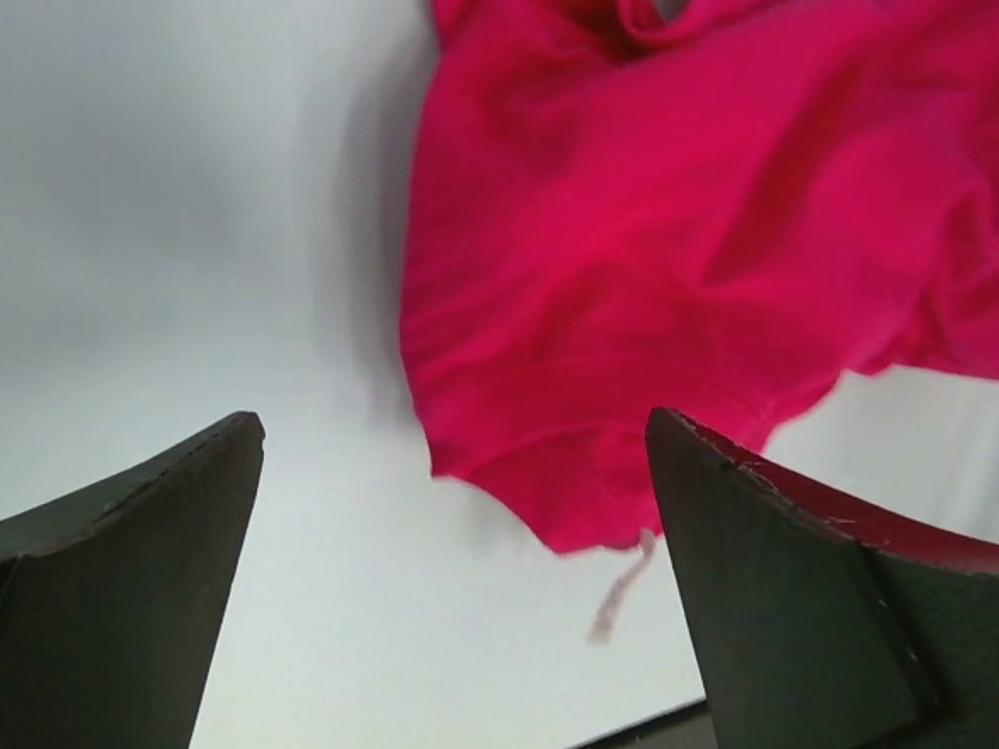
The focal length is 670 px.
Prompt: how much distance between gripper fingers and the cloth at 710,211
In cm, please.
Response: 11.3 cm

